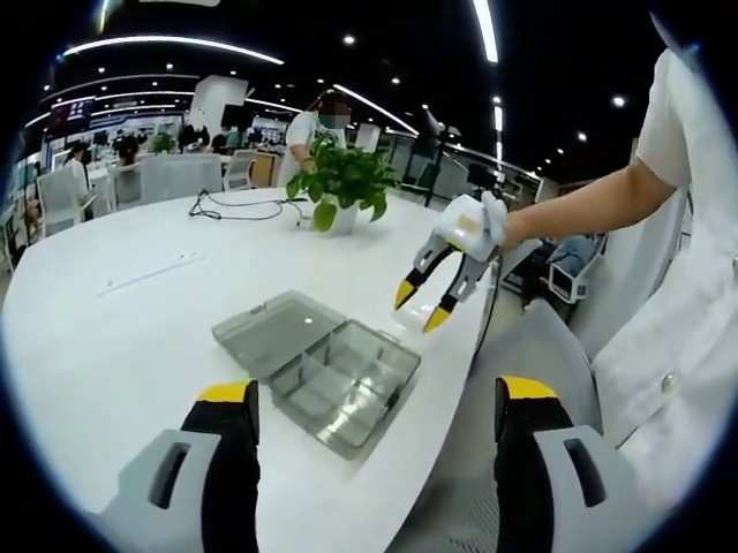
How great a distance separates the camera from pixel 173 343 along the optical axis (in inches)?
9.63

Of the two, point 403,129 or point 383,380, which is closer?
point 383,380

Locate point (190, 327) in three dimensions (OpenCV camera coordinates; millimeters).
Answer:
(-275, 79, 282)

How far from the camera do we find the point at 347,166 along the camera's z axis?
2.170ft

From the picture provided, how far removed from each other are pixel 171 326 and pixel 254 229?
0.443 metres

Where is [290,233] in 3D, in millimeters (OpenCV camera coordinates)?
(-253, -126, 692)

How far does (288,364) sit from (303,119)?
1.574m

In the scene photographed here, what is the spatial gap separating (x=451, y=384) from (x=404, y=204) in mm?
1525

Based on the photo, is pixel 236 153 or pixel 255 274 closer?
pixel 255 274

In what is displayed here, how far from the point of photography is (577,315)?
1947 mm

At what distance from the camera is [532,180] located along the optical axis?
4520 mm

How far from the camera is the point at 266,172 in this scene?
430.8 cm

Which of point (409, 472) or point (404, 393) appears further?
point (404, 393)

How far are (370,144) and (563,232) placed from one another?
226.13 inches

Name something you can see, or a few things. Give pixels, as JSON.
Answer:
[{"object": "box", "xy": [317, 363]}]

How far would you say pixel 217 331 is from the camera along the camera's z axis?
26.3cm

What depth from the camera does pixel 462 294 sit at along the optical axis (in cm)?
31.3

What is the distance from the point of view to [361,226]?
3.072 ft
